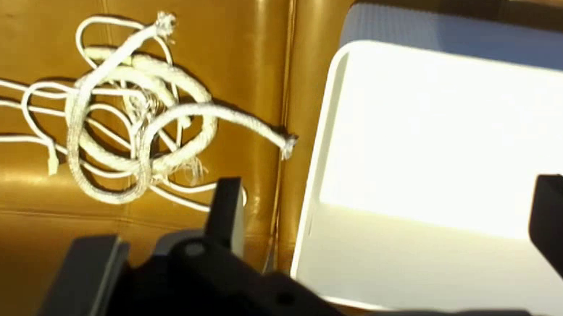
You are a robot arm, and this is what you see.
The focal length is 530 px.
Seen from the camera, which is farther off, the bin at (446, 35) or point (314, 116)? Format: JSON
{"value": "point (314, 116)"}
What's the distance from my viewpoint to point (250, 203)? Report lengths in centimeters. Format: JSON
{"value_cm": 70.6}
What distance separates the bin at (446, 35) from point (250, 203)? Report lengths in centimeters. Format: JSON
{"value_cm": 34.2}
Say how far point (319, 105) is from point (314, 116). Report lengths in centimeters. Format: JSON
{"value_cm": 1.7}
